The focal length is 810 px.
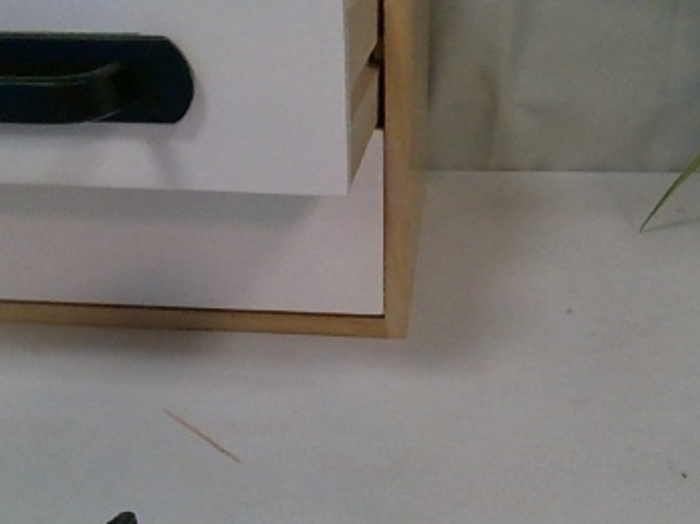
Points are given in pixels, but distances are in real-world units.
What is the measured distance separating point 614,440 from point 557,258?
0.642 feet

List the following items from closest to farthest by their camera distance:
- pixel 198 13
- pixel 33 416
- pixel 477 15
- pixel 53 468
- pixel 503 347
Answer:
pixel 198 13
pixel 53 468
pixel 33 416
pixel 503 347
pixel 477 15

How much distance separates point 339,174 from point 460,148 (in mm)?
408

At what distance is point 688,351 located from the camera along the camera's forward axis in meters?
0.42

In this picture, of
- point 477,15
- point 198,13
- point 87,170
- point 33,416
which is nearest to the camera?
point 198,13

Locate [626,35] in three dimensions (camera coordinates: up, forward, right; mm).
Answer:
(173, 627, 212)

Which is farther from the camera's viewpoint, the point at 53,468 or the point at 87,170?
the point at 53,468

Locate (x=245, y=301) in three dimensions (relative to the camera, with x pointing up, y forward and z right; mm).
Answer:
(-22, 447, -57)

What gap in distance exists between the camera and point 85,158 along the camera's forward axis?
0.30m

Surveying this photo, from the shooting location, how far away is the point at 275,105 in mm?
282

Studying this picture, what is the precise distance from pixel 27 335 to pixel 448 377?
0.23 metres

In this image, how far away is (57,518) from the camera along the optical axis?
0.31 m

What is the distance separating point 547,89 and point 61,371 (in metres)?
0.43

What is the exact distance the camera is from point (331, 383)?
396 mm

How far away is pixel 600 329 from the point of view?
0.44 metres

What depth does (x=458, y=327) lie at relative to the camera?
445 mm

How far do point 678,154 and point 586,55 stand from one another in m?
0.12

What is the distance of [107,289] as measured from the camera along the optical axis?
0.45 metres

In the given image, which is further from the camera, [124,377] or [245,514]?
[124,377]

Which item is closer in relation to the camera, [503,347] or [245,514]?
[245,514]

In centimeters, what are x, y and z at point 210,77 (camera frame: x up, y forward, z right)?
(6.1, 28.1, -4.6)

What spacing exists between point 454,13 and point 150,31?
15.42 inches

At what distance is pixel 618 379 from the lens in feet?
1.30
